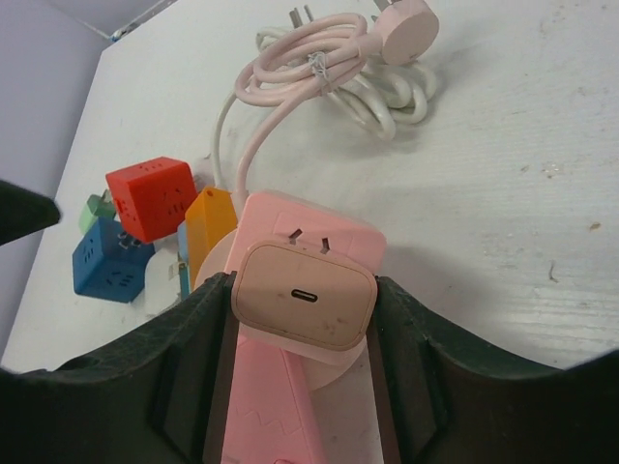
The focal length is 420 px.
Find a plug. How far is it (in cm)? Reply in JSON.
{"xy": [405, 28], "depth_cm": 23.7}
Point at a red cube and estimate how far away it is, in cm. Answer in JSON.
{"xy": [152, 188], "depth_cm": 36.5}
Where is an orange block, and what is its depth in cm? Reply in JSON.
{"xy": [209, 215], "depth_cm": 31.8}
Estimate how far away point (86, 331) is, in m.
0.501
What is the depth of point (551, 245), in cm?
20.2
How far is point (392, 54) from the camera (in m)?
0.249
